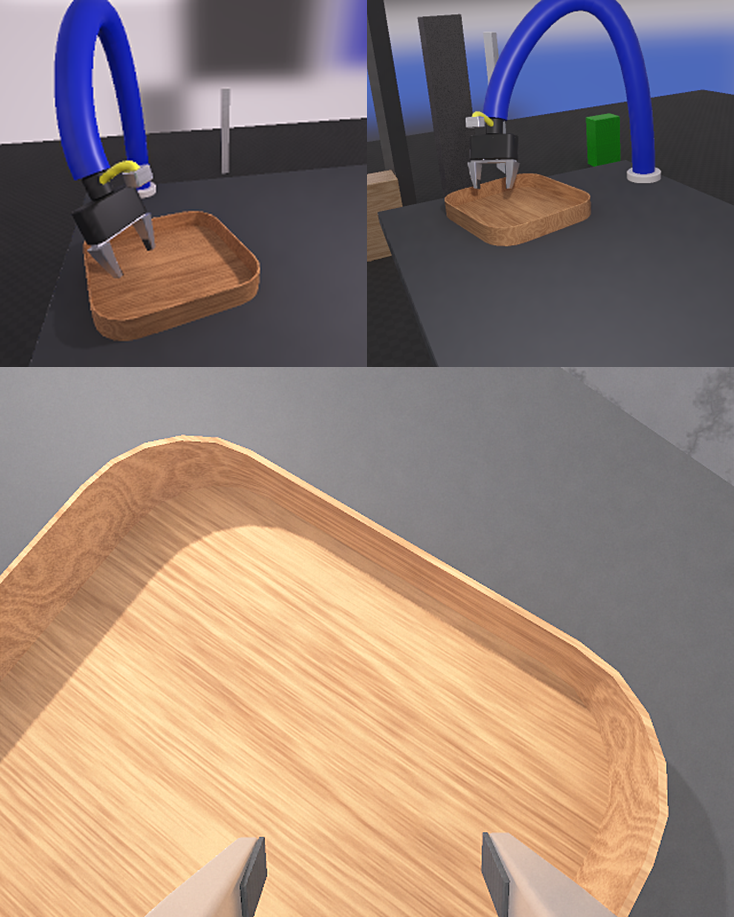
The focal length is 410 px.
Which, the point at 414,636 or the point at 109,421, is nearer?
the point at 414,636

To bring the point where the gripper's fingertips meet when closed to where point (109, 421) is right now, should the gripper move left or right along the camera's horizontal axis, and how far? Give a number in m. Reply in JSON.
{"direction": "left", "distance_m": 0.162}

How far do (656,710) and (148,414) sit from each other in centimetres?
32.9

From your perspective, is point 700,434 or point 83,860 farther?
point 700,434

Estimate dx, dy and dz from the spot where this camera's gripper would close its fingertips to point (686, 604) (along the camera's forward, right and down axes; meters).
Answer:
(0.065, 0.158, -0.091)

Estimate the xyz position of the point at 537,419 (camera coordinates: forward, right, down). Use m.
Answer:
(0.239, 0.099, -0.128)

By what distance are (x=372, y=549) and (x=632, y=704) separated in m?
0.131

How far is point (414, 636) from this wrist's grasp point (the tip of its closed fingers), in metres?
0.104

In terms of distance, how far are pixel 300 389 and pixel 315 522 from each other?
97 mm

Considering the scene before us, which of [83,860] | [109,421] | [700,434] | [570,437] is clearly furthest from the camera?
[700,434]

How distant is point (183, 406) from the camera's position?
25.7 cm

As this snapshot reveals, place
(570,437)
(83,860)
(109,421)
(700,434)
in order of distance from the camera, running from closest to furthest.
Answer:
(83,860)
(570,437)
(109,421)
(700,434)

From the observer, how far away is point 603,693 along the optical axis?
0.575 ft

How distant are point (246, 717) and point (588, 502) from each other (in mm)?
213

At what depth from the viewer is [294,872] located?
18.7cm

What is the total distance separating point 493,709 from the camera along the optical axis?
0.652 feet

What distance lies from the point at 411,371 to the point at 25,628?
0.853ft

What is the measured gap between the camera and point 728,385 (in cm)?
37.7

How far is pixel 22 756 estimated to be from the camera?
0.208 m

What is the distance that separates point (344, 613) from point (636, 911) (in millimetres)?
186

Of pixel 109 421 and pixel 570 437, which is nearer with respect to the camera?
pixel 570 437

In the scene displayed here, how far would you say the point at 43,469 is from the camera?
25.2 cm

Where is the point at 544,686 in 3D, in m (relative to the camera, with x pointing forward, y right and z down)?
(0.200, 0.085, 0.022)

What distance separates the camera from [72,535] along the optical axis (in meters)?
0.207

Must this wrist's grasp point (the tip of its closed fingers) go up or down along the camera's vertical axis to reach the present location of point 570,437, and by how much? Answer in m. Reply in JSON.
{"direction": "up", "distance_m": 0.189}

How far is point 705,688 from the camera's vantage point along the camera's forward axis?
0.649 feet

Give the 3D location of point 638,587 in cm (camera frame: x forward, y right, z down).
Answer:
(21.1, 13.9, -2.8)
